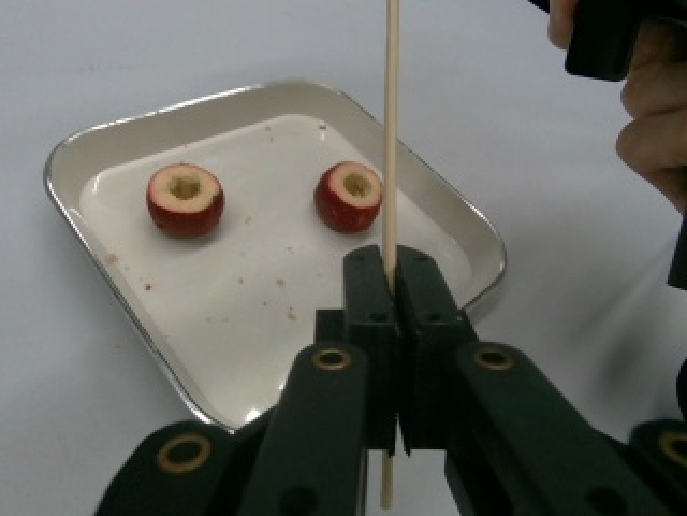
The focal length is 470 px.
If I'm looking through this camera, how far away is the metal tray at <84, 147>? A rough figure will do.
7 in.
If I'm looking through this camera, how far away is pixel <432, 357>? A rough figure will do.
3 in.
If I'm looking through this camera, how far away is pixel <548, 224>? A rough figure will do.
10 in.
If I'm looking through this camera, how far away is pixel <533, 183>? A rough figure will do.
11 in.
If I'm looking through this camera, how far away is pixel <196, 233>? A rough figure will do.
7 in.
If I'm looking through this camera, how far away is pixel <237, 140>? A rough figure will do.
9 in.
